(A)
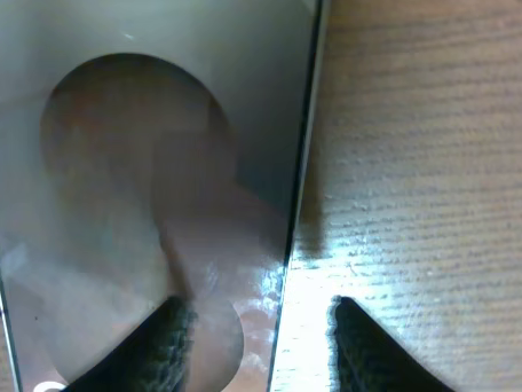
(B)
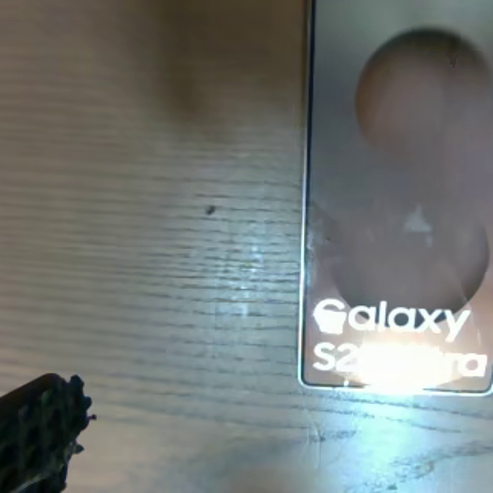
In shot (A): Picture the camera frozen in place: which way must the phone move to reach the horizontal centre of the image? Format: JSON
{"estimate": "right"}

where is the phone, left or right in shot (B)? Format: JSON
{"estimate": "right"}

